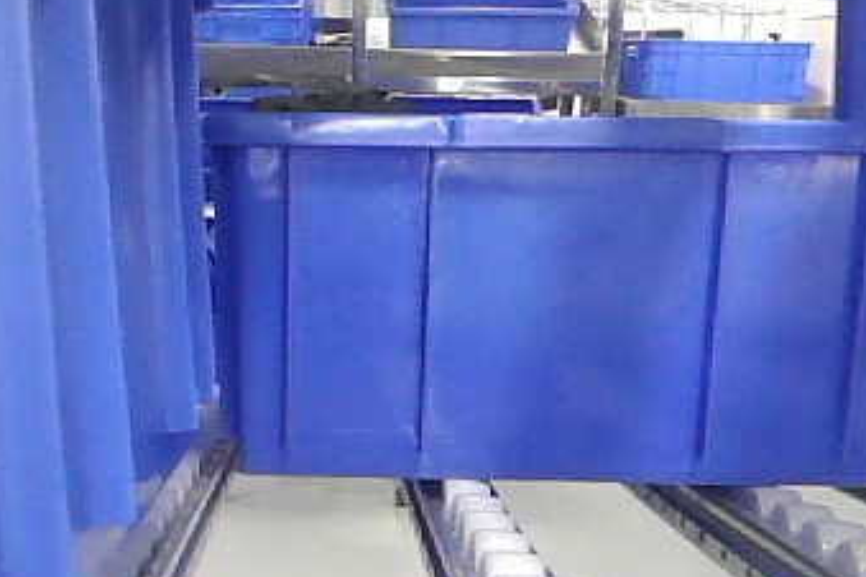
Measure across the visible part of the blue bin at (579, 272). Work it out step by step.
Physical size ≈ 16.6 cm
Edges: (576, 479), (582, 122)
Size in the image = √((582 - 576)² + (479 - 122)²) = 357 px
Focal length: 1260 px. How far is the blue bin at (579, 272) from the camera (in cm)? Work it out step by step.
Depth = focal length · physical size / size in the image = 1260 · 16.6 / 357 = 58.6 cm
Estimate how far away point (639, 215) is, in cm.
58.2
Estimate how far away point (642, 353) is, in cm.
60.0
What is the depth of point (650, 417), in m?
0.609
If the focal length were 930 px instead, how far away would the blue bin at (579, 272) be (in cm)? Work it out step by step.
Depth = focal length · physical size / size in the image = 930 · 16.6 / 357 = 43.2 cm
